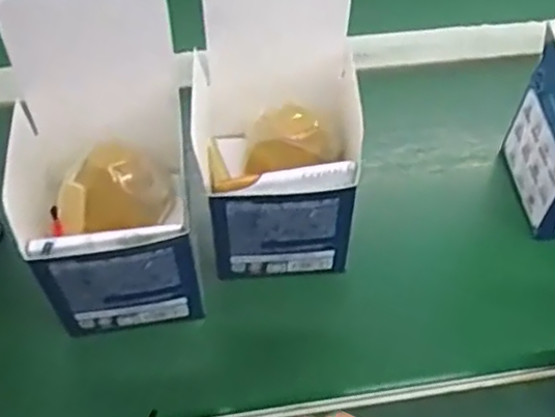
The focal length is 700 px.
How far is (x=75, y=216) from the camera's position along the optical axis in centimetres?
38.1

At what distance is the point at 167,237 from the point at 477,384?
196 mm

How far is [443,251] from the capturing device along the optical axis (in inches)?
23.14

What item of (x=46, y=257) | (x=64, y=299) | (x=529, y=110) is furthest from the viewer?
(x=529, y=110)

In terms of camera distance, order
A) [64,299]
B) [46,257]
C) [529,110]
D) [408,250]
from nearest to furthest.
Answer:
1. [46,257]
2. [64,299]
3. [529,110]
4. [408,250]

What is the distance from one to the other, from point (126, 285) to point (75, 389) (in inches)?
3.68

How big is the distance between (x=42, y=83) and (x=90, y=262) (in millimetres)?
97

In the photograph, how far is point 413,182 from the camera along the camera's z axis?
0.573 meters

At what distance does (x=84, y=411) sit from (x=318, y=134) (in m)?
0.224

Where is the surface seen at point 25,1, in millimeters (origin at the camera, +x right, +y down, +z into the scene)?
(-119, -97, 327)

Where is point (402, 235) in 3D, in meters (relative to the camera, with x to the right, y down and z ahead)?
(0.104, 0.022, 0.580)

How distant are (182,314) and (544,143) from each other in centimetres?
25.0

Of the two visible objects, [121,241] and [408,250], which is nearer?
[121,241]

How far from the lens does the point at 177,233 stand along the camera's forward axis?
35.7cm

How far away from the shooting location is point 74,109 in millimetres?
375

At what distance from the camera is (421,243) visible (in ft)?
1.917

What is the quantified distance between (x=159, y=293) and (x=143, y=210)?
4.7cm

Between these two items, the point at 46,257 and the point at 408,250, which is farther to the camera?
the point at 408,250

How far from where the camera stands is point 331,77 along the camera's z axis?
0.408 m

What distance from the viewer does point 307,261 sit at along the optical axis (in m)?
0.433

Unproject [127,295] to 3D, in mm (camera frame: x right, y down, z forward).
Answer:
(-83, 47, 394)

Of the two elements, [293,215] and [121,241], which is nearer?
[121,241]

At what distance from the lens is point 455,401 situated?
0.436 m
